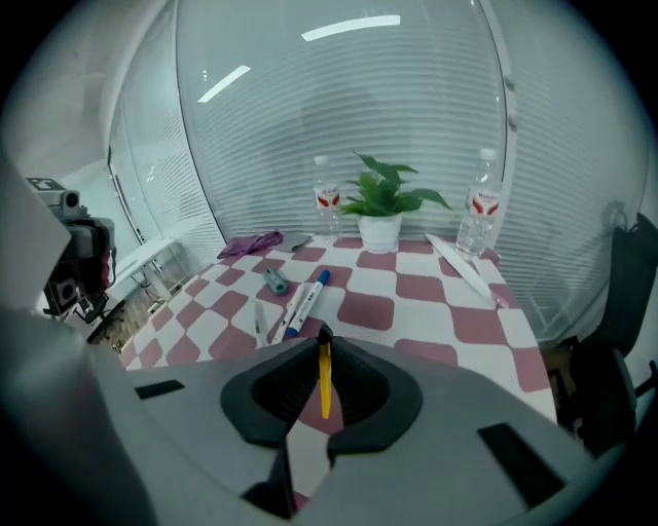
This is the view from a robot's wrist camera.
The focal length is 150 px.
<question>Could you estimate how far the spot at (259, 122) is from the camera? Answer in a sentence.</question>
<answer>From the lens, the spot at (259, 122) is about 14.9 in away.</answer>
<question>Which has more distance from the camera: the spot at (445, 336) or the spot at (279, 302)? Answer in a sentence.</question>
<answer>Between the spot at (279, 302) and the spot at (445, 336), the greater distance from the camera belongs to the spot at (279, 302).</answer>
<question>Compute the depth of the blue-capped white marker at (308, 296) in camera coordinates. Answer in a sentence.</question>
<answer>Along the camera's viewing axis, the blue-capped white marker at (308, 296) is 10.3 in out.</answer>
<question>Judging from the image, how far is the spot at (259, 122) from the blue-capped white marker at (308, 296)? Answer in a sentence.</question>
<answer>Measured point to point, the spot at (259, 122) and the blue-capped white marker at (308, 296) are 21.7 in apart.</answer>
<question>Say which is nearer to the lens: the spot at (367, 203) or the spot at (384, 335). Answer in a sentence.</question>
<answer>Between the spot at (367, 203) and the spot at (384, 335), the one more in the foreground is the spot at (384, 335).</answer>
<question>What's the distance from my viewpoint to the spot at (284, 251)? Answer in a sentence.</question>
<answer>The range from the camera to the spot at (284, 251) is 17.5 in.</answer>
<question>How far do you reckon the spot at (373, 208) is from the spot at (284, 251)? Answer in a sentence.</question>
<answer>Taking depth into account, the spot at (373, 208) and the spot at (284, 251) are 11.1 in apart.</answer>
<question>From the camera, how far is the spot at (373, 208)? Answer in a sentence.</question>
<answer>In camera coordinates, the spot at (373, 208) has a depth of 10.8 in.</answer>
